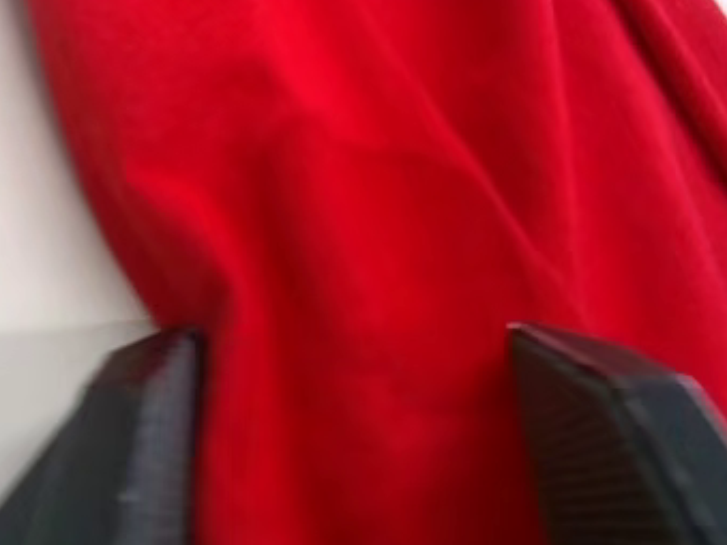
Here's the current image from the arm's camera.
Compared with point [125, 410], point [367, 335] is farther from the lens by 27 mm.
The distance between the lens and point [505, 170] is 122 mm.
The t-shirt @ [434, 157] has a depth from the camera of 116 mm.
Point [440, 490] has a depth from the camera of 88 mm.
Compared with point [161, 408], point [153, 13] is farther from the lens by 38 mm.
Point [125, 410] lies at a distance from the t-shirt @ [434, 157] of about 63 mm.
